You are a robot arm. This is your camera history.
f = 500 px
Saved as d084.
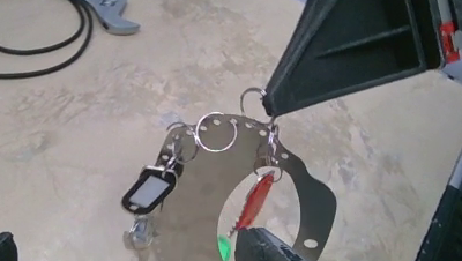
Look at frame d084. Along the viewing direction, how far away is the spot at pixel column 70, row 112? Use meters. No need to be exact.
0.51 m
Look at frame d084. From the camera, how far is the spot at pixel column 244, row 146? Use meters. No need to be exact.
0.29 m
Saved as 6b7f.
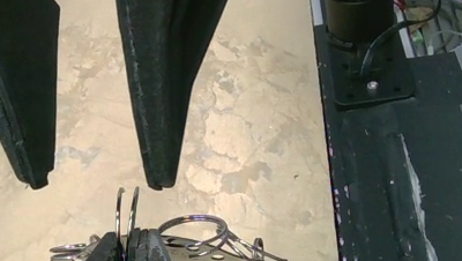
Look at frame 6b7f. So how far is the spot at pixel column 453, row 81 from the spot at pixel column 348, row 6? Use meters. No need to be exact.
0.12 m
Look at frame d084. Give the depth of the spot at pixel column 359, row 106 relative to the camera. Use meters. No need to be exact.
0.64 m
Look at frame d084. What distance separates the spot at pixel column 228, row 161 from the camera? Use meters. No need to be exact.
0.29 m
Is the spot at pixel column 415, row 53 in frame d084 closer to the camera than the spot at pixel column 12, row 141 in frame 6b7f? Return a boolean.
False
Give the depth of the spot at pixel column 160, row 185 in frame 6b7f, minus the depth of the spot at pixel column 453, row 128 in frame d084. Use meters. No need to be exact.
-0.54 m
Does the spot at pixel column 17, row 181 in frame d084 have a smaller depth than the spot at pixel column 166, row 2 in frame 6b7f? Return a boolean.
False
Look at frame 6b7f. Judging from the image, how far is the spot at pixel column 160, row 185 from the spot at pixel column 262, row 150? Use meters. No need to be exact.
0.37 m
